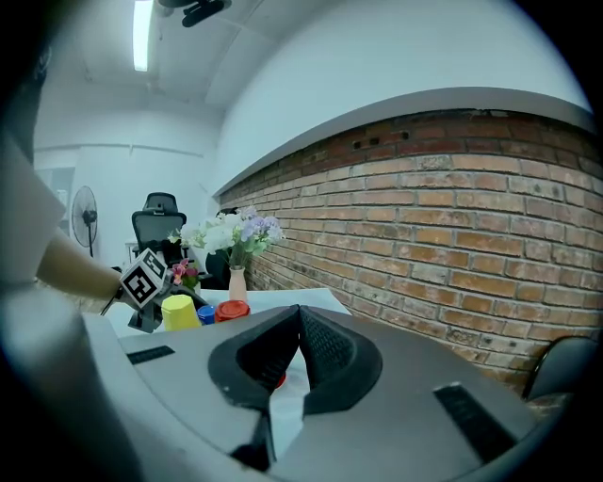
Q1. What is the Euclidean distance between point (326, 136) and point (368, 142)?
(a) 4.4 in
(b) 2.6 in
(c) 7.6 in
(d) 1.5 in
A1. c

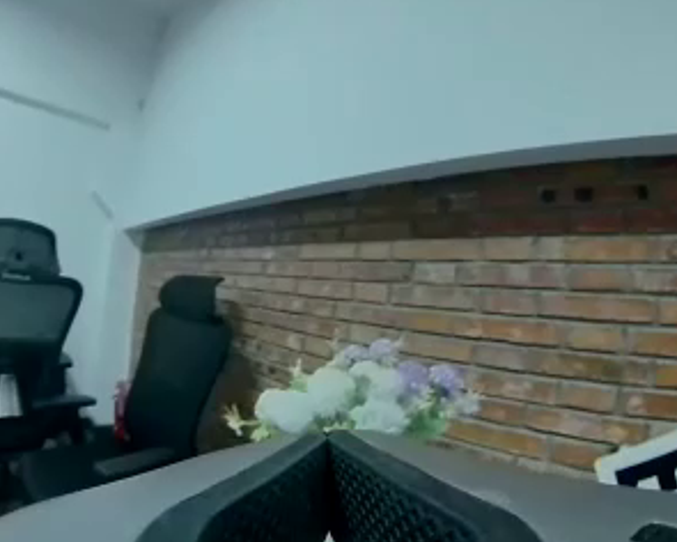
Q2. What is the Euclidean distance between point (453, 191) and point (145, 405)?
(a) 30.5 in
(b) 50.5 in
(c) 18.4 in
A2. b

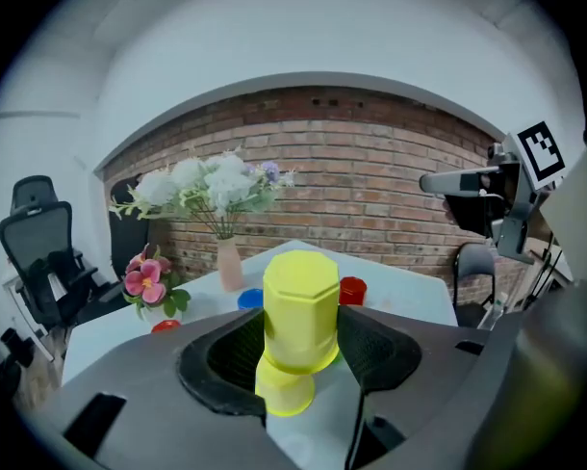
Q3. What is the Euclidean distance between point (238, 126) and point (272, 151)?
(a) 12.8 in
(b) 8.9 in
A3. b

